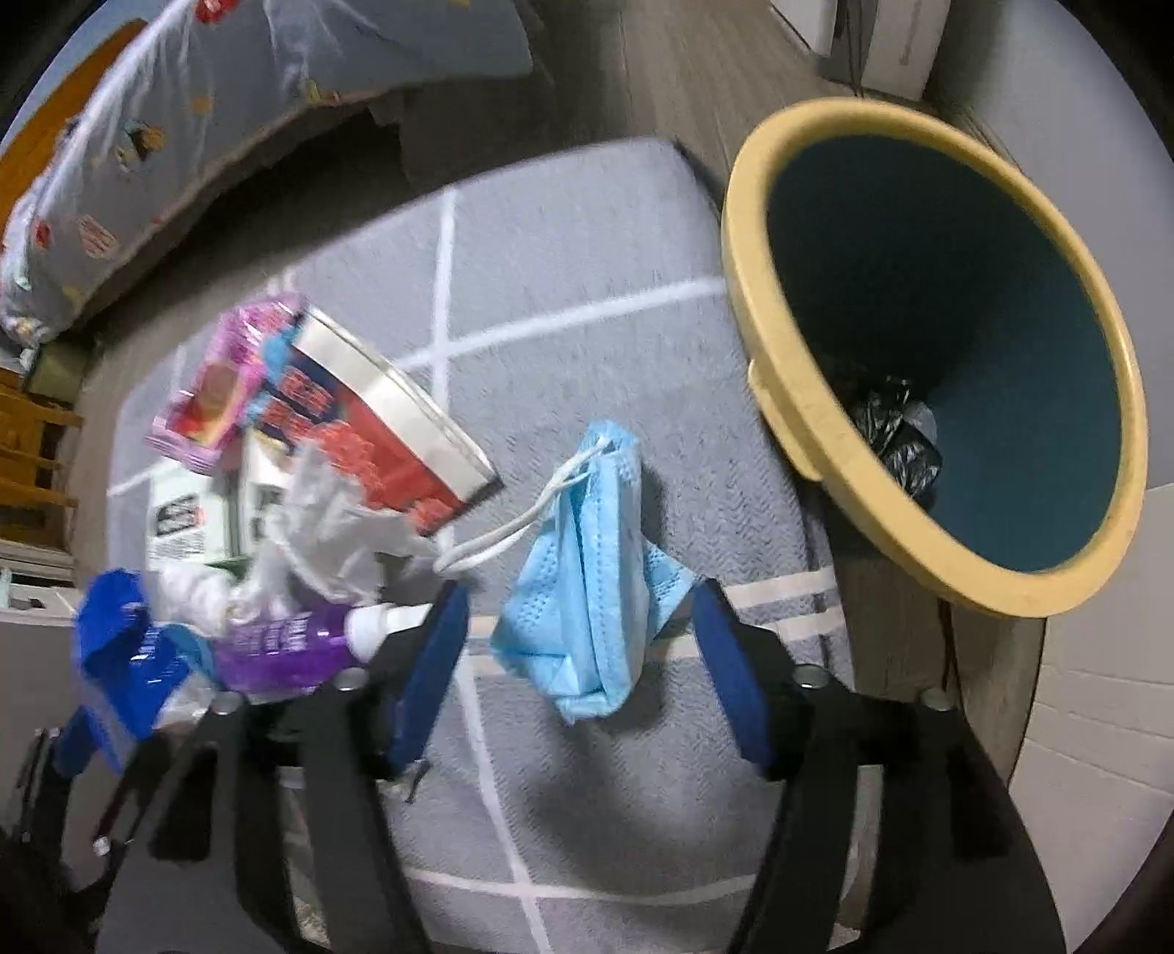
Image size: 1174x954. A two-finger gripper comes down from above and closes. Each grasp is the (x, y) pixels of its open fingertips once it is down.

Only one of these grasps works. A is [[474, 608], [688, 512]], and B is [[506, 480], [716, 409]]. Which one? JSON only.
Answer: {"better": "A", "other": "slips"}

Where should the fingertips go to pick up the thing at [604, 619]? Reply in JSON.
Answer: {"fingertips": [[473, 614], [703, 526]]}

